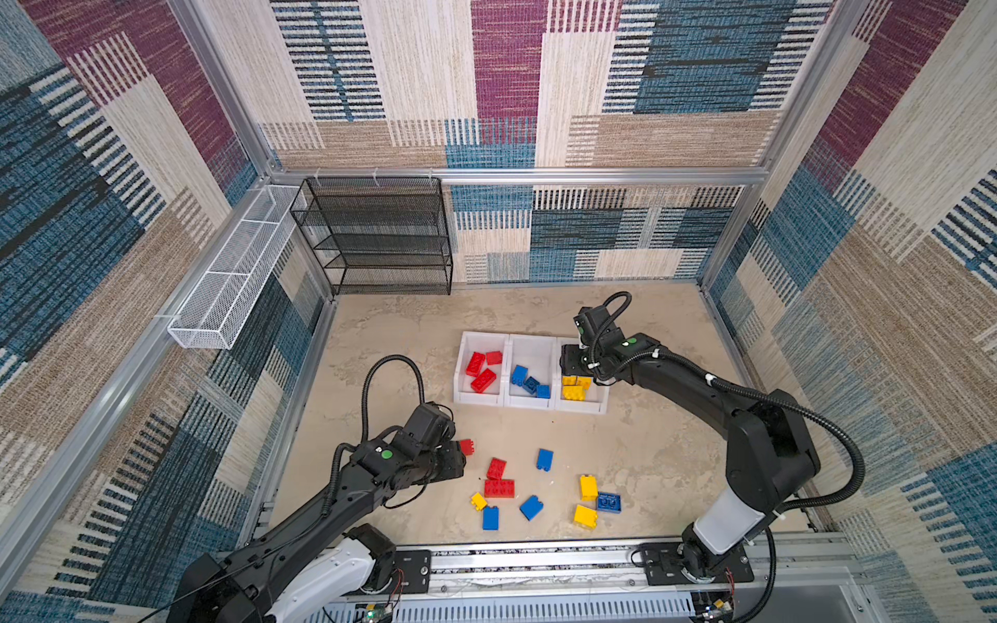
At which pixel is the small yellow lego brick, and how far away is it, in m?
(479, 502), 0.819 m
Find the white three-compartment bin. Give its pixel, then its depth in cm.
(492, 367), 102.0 cm
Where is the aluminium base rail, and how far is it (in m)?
(514, 582), 0.743 m
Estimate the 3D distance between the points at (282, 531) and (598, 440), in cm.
66.4
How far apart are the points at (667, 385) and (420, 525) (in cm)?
56.7
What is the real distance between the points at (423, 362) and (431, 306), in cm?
20.1
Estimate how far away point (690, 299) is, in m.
1.186
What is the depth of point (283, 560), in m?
0.440
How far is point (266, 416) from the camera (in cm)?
93.6
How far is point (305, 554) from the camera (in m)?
0.464
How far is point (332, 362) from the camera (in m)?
1.062
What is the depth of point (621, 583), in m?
0.746
